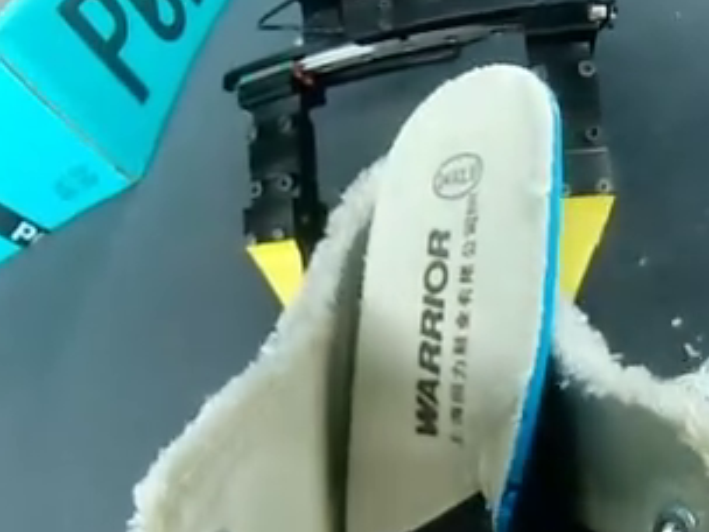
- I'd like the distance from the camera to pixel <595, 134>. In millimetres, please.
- Around 125mm.
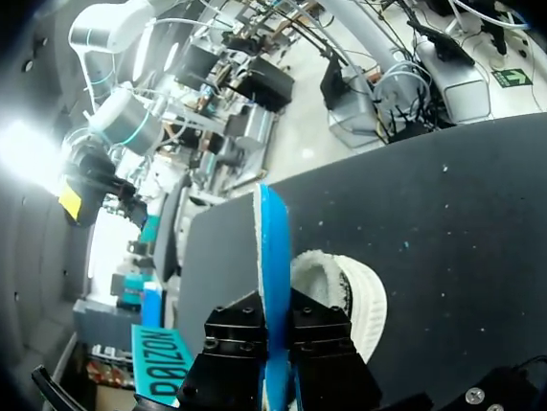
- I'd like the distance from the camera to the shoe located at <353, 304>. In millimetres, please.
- Around 101mm.
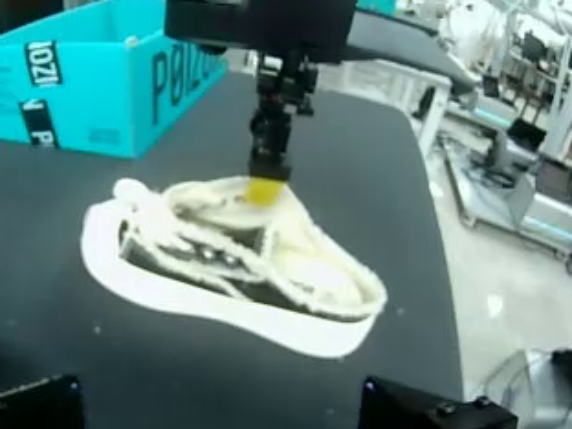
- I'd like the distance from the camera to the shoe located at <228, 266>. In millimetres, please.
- Around 262mm.
